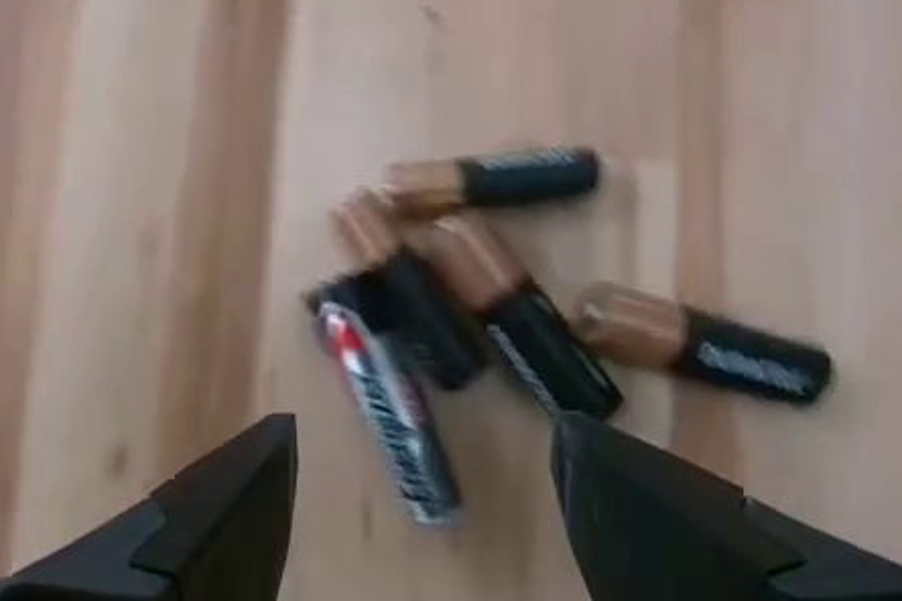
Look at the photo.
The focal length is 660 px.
Query: The black-and-copper battery at pixel (651,334) width? In mm, please. A rough figure will do. Tell me briefly.
Result: Around 13 mm across.
Query: Estimate the physical length of the black-and-copper battery at pixel (651,334) from the picture. In mm, please. A rough figure will do. Tell me briefly.
Result: Approximately 52 mm.
Query: Work out how far the black-and-copper battery at pixel (651,334) is from the camera's viewpoint. In mm, please. A rough figure will do. Answer in a sentence.
Result: I'd estimate 132 mm.
